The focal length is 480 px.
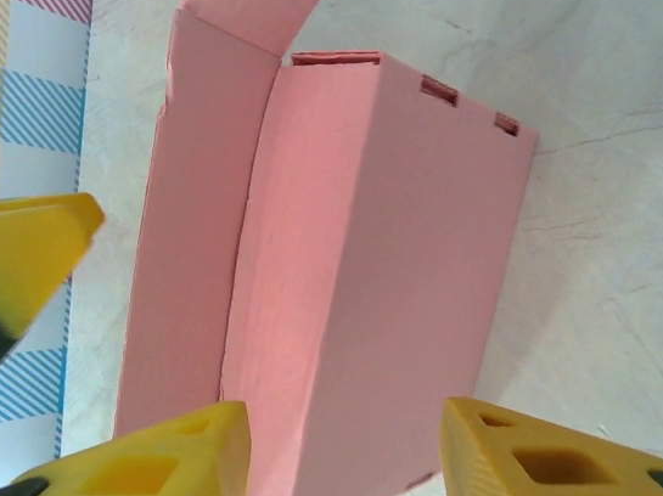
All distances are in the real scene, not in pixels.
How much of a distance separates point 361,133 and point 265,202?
0.04m

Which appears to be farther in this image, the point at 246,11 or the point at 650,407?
the point at 650,407

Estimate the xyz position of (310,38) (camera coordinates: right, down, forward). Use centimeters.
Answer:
(-1.3, -13.1, 29.8)

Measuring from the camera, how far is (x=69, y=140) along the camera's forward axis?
63.0 cm

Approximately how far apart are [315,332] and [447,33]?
0.17 metres

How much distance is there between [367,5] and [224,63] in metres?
0.16

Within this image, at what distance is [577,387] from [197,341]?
141 millimetres

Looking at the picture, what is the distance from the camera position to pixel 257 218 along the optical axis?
148 millimetres

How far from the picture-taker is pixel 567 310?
184 mm

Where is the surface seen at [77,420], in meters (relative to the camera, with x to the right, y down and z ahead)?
(-0.296, 0.200, 0.555)

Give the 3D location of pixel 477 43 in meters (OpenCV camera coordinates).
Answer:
(0.067, -0.094, 0.217)

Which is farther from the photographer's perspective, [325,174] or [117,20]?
[117,20]

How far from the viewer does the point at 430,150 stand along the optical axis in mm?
144

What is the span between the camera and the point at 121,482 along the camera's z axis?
0.07m

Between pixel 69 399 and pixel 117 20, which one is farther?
pixel 69 399

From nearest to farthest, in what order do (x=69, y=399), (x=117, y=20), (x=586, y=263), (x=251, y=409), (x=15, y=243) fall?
(x=15, y=243) → (x=251, y=409) → (x=586, y=263) → (x=117, y=20) → (x=69, y=399)

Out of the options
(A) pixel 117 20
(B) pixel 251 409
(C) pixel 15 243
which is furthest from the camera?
(A) pixel 117 20

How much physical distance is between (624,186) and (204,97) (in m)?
0.15

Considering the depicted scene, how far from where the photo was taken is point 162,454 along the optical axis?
0.234 feet

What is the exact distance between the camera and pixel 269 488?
0.15 meters

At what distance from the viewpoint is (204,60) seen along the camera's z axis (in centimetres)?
12.8

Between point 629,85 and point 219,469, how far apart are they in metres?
0.19

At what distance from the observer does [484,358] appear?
0.21 metres
